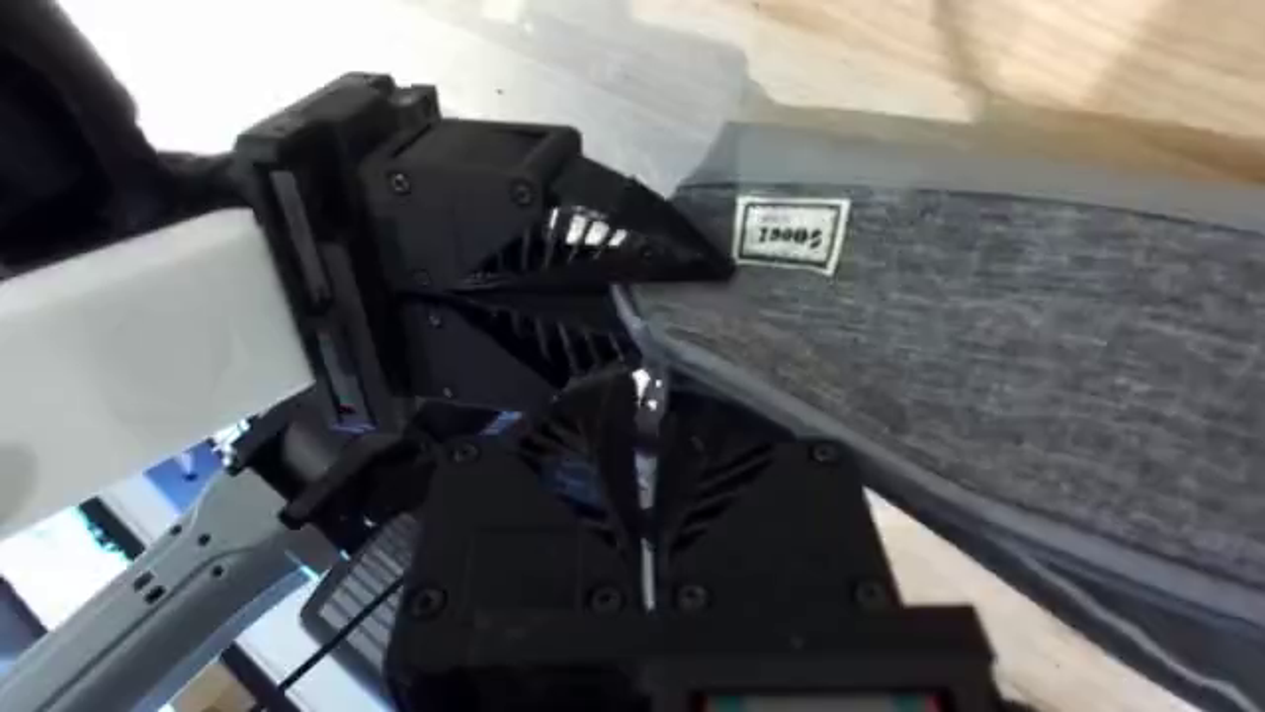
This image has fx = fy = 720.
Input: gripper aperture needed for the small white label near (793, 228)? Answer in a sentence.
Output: In reality, the small white label near (793, 228) is 2.0cm wide.
